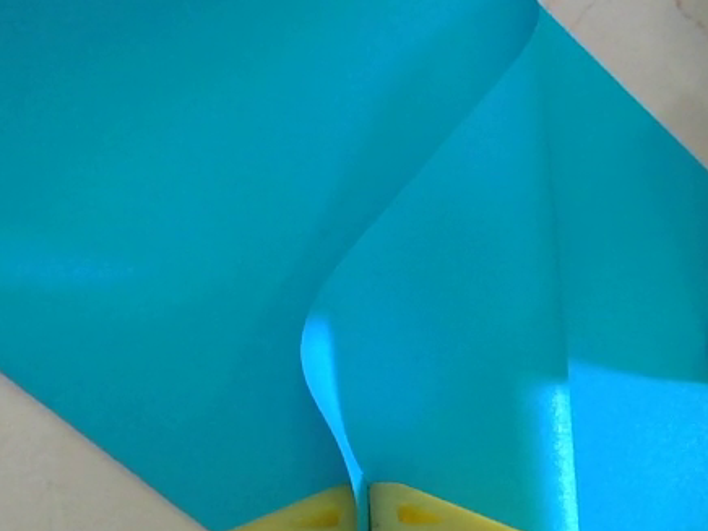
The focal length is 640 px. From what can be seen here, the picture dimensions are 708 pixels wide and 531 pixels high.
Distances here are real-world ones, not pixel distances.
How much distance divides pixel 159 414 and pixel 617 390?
0.075m

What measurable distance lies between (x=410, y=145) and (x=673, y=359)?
5.9 cm

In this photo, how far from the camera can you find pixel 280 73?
100 millimetres

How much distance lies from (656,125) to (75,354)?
103 millimetres

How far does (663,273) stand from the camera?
0.363 feet

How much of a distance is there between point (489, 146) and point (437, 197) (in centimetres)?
1.2

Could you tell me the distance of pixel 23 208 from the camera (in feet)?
0.304

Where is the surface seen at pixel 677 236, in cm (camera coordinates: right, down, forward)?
(5.7, -0.5, 11.1)

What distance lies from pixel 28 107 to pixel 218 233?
0.033 meters

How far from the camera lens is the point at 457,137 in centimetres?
10.4

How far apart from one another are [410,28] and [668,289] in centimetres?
6.3

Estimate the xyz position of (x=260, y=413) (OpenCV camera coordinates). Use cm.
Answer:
(-1.4, 2.3, 9.7)

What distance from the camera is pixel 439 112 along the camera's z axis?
0.104 meters

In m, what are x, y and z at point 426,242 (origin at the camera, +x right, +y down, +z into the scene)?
(0.011, -0.004, 0.102)

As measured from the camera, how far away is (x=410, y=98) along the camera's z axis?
0.103 metres

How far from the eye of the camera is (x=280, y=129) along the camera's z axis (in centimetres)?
9.9

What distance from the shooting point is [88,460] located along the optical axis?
0.306ft

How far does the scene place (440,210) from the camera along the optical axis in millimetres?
102

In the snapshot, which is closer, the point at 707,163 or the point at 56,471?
the point at 56,471
